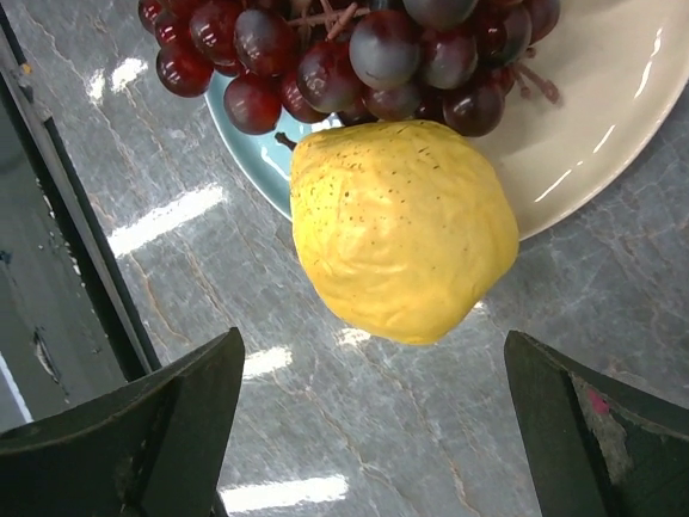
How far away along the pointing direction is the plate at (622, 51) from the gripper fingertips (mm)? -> 85 mm
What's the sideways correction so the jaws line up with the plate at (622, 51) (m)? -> right: 0.088 m
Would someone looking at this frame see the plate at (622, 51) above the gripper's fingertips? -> yes
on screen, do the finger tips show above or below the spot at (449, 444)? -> above
